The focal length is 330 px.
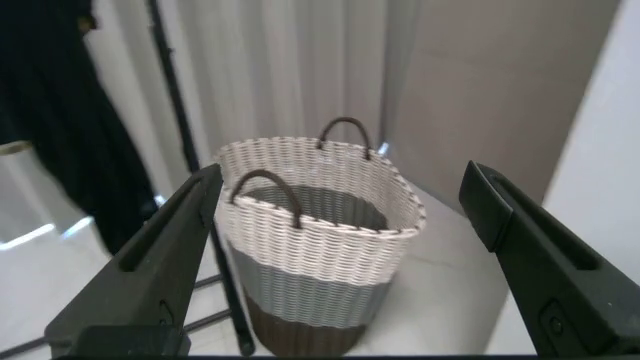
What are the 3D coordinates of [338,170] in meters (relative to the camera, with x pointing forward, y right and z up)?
(0.885, 0.056, 0.028)

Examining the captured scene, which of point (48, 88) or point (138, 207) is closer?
point (48, 88)

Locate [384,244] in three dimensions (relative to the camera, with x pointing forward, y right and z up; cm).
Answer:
(56.4, 11.6, -11.0)

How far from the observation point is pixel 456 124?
4.032ft

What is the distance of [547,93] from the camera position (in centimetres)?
91.3

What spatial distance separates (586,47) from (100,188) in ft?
3.919

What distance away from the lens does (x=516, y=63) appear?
980 millimetres

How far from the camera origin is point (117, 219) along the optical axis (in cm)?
68.4

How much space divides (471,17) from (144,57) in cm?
111.2

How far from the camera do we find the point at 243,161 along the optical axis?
88.6 cm

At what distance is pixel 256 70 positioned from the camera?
4.228 feet

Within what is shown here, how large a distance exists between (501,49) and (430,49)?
1.058ft

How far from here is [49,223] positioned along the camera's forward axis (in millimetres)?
1223

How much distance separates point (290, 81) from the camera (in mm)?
1379

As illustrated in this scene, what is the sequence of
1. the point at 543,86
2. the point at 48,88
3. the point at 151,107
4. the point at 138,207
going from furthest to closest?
the point at 151,107, the point at 543,86, the point at 138,207, the point at 48,88

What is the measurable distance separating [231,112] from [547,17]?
3.581ft

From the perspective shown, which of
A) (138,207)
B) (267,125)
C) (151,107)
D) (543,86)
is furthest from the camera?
(267,125)

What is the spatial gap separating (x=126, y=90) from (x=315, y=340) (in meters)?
1.019

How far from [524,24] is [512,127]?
0.989 ft

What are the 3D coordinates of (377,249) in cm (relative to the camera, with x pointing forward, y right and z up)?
(57.3, 10.5, -12.1)

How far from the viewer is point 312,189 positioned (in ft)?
3.014

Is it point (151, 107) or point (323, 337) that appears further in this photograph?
point (151, 107)
